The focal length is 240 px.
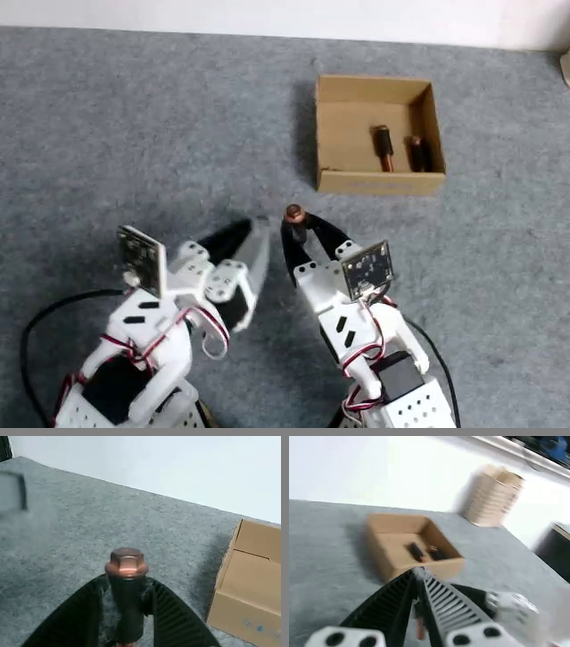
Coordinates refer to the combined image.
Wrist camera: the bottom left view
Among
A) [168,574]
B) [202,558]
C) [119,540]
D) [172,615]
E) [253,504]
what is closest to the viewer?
[172,615]

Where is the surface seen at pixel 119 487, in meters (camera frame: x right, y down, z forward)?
(-0.048, -0.123, 0.536)

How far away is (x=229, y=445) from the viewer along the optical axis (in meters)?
0.396

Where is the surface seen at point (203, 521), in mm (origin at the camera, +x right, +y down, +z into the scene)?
(111, -36, 420)

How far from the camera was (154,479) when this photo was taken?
0.496 m

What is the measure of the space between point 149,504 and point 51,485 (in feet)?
0.762

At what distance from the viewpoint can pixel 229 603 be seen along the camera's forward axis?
0.721 feet

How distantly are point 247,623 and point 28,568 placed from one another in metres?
0.258

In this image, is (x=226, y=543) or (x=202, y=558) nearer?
(x=202, y=558)

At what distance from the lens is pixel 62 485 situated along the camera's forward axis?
0.537 m

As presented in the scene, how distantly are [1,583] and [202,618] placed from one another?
0.761 feet

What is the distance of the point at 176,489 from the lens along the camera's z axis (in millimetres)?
484

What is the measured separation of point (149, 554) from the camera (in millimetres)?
338

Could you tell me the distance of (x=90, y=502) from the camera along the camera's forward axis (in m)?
0.469

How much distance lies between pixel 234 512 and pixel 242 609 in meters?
0.272

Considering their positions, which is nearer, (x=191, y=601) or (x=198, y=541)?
(x=191, y=601)

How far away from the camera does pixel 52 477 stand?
0.574m
